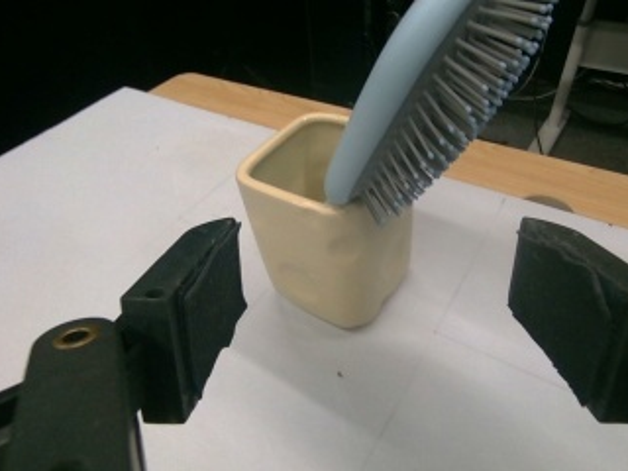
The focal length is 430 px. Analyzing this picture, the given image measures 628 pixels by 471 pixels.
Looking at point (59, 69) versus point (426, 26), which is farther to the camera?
point (59, 69)

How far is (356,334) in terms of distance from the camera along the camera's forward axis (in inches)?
10.80

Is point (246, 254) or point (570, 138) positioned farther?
point (570, 138)

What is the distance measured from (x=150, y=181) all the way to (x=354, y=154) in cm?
32.4

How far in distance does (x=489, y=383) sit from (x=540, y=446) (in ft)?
0.13

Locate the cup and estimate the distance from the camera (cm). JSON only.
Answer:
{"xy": [336, 244], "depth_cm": 21.5}

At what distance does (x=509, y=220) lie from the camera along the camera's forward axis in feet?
1.06

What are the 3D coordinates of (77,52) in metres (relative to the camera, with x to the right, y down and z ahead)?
(-0.590, -0.461, 1.104)

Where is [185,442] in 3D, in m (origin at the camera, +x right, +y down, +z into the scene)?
(-0.072, 0.117, 0.243)

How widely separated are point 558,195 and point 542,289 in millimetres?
323

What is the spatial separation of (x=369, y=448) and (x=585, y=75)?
1.91 metres

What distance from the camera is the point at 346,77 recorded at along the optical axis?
1638 millimetres

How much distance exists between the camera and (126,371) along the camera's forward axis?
0.06 meters

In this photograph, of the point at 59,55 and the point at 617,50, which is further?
the point at 617,50

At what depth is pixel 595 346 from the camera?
72 millimetres

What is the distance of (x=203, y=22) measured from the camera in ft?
4.47

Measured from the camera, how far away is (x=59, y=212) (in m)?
0.41

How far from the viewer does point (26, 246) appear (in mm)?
385
